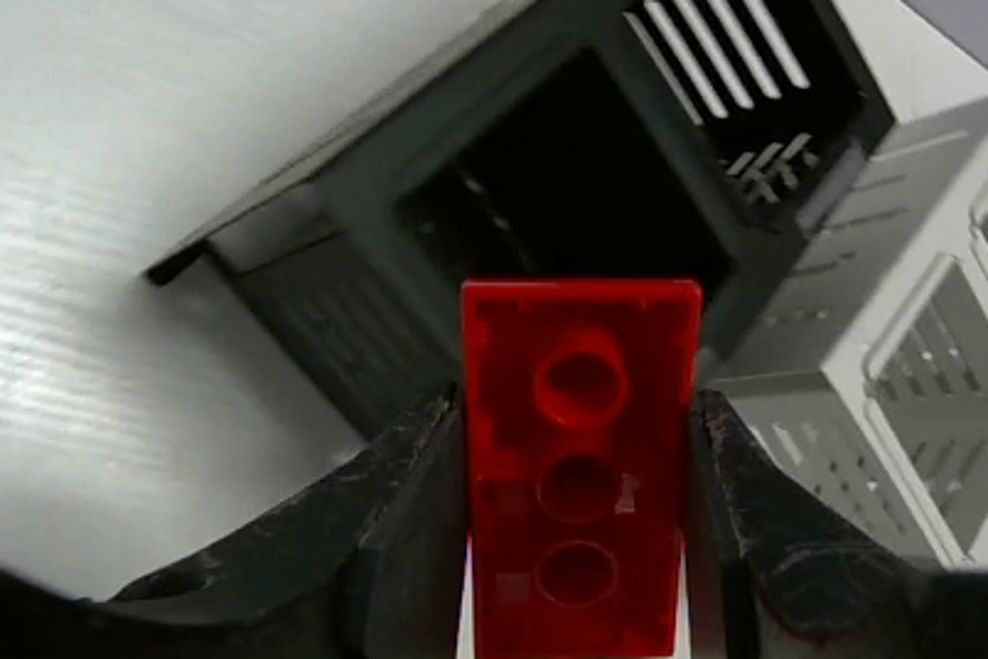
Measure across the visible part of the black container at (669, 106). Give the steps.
Actual size ≈ 20.3 cm
Edge pixels: (328, 392), (833, 13)
Size in the image = √((833 − 328)² + (392 − 13)²) = 631 px
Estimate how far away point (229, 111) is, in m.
0.316
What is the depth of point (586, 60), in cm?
25.1
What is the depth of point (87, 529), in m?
0.274
